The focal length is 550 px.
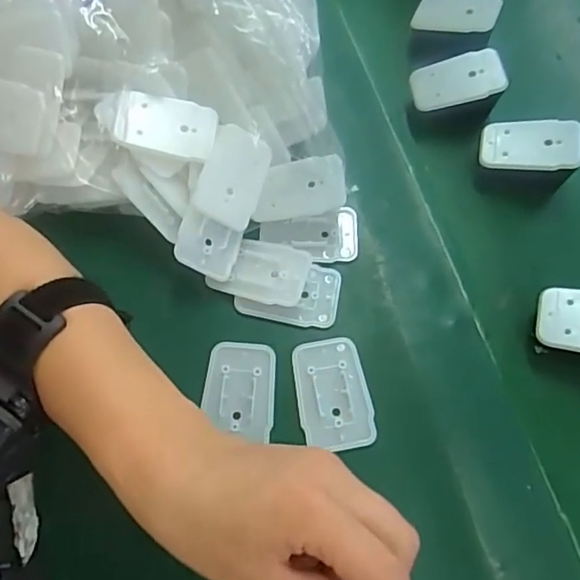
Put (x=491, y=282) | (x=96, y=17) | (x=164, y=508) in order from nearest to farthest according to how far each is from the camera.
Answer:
(x=164, y=508)
(x=96, y=17)
(x=491, y=282)

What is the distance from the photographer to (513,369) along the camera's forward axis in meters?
0.369

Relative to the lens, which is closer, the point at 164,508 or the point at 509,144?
the point at 164,508

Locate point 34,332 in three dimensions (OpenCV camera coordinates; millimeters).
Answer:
(-121, 20, 263)

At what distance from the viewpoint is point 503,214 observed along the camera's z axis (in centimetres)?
41.5

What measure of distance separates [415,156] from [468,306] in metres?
0.132

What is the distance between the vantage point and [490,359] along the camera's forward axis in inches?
14.49

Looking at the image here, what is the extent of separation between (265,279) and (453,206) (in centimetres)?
15.6

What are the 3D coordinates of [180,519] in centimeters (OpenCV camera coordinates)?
(-4.3, 9.0, 22.0)

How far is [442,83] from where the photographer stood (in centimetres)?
42.3

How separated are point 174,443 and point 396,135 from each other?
1.024 ft

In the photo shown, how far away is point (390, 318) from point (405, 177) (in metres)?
0.119

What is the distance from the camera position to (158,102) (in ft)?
1.228

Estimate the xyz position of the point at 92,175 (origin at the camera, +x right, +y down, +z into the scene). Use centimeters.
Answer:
(-13.3, -7.7, 36.9)

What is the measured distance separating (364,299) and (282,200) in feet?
0.292

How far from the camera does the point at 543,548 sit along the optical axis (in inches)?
12.85

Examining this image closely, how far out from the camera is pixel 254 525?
21.3 centimetres

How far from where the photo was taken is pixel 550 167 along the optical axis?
1.263ft

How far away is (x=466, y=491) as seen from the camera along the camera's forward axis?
1.100ft

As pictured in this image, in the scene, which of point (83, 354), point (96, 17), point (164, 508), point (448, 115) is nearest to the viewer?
point (164, 508)

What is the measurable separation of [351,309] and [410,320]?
1.58 inches

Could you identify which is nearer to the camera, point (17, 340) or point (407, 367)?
point (17, 340)

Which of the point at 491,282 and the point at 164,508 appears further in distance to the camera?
the point at 491,282
